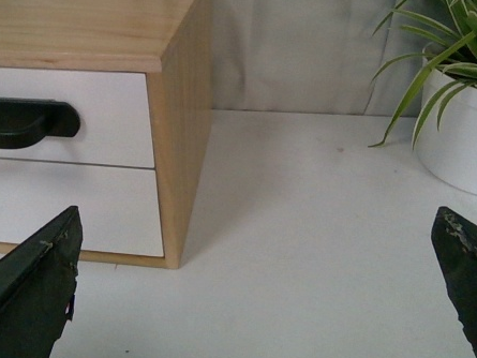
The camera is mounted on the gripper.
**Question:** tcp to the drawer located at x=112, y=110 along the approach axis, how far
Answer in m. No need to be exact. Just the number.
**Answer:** 0.19

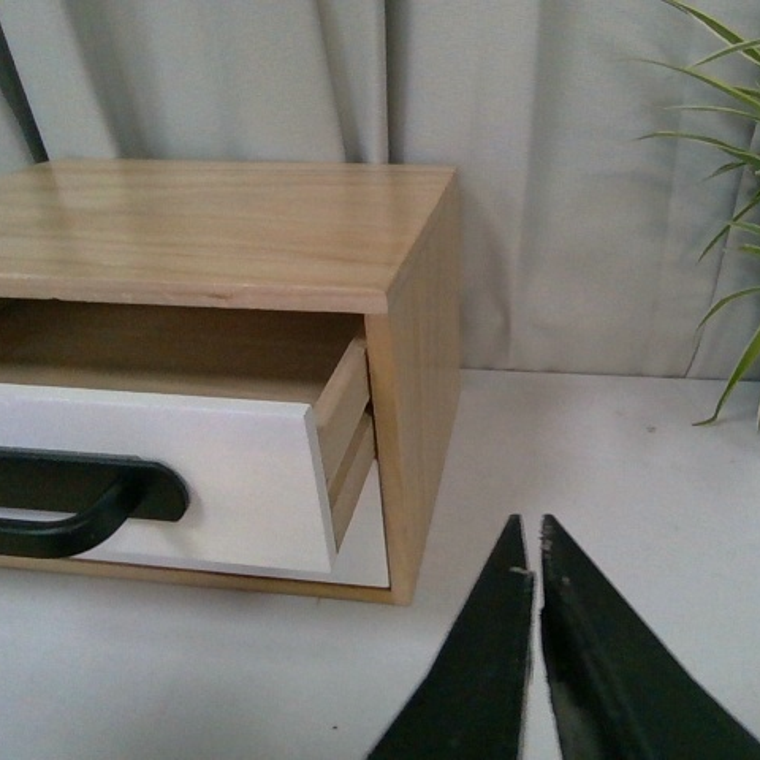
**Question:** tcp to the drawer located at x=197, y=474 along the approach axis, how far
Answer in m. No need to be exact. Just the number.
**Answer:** 0.11

